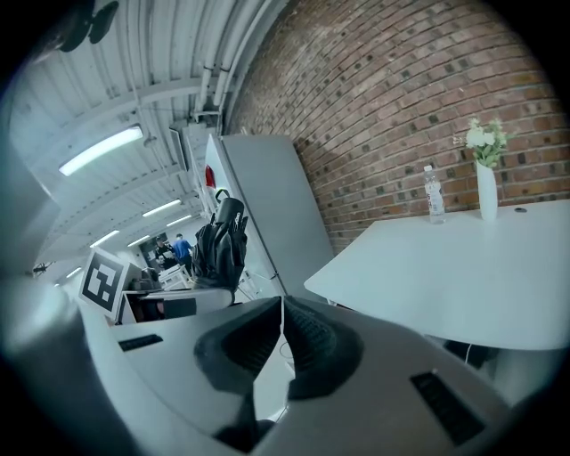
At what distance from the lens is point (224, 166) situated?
606mm

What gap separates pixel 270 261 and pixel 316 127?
0.871m

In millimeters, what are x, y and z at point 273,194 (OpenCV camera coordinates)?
(-56, -200, 748)

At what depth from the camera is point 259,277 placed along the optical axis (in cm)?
84.0

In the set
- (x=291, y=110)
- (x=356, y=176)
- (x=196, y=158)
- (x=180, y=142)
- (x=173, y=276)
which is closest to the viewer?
(x=356, y=176)

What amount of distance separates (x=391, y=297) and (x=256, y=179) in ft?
2.417

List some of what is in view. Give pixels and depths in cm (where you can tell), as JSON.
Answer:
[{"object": "black backpack", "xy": [223, 242], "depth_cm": 16.1}, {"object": "bottle", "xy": [434, 194]}]

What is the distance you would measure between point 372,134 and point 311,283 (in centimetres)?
74.4

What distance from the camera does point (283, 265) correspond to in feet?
2.432

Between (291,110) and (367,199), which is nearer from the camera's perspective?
(367,199)

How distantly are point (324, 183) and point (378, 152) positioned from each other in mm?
394

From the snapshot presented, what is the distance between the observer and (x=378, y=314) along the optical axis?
8.26 inches

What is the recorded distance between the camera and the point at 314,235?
88.7 cm

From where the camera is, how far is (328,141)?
72.0 centimetres

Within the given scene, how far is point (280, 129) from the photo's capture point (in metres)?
0.966

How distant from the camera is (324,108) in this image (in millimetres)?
624

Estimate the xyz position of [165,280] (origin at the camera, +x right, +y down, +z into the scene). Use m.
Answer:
(-2.014, 0.852, 1.777)
